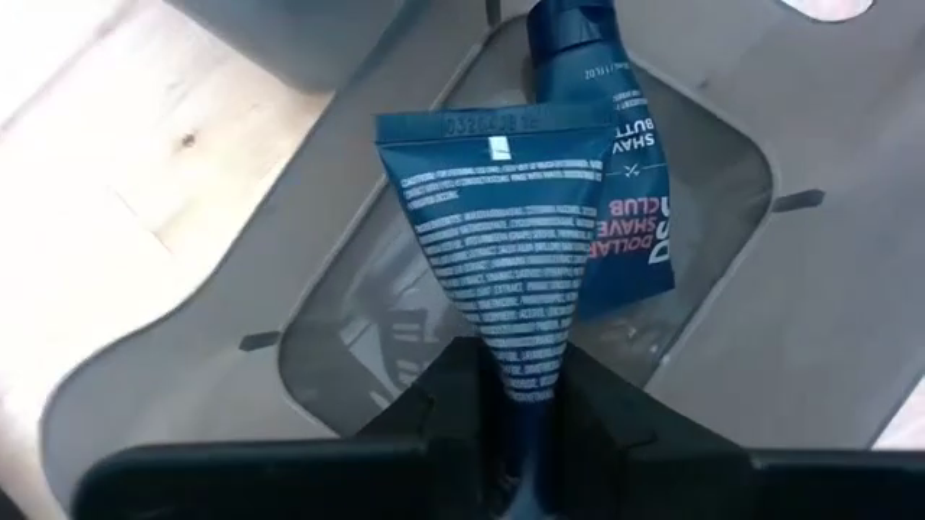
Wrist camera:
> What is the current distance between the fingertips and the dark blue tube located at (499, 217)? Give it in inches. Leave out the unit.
1.6
